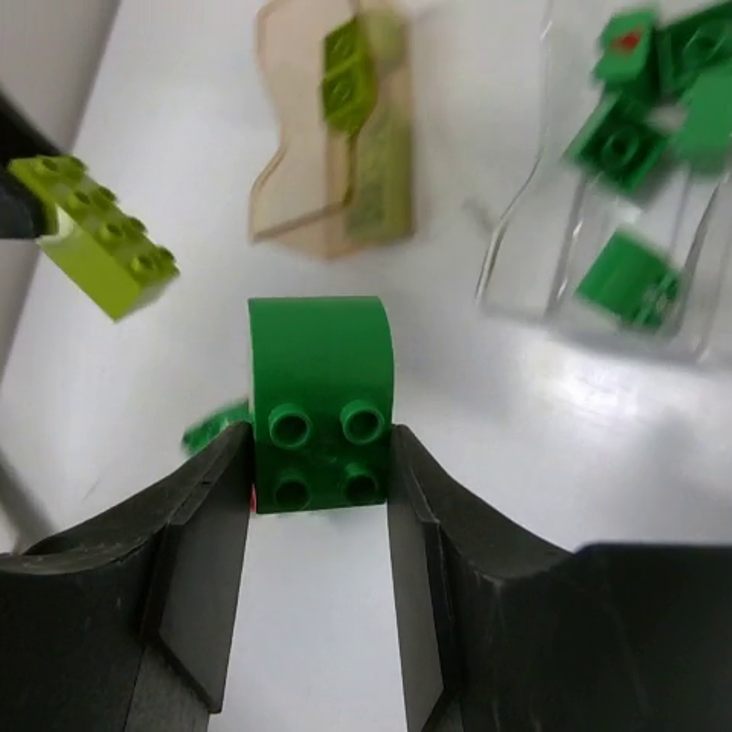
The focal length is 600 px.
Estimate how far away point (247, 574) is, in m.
0.407
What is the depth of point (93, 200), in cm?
22.5
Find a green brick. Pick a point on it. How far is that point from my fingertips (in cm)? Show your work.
Where the fingertips would meet: pixel (319, 438), depth ≈ 14.9 cm
Green brick: pixel (101, 247), depth ≈ 21.1 cm
Forward = object depth - fingertip depth = 21.1 - 14.9 = 6.2 cm
Right of the fingertips ≈ -8.0 cm
Down from the fingertips ≈ -5.9 cm
Straight-line distance = sqrt(forward^2 + right^2 + down^2) = sqrt(6.2^2 + (-8.0)^2 + (-5.9)^2) = 11.7 cm
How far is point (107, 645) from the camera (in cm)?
5.9
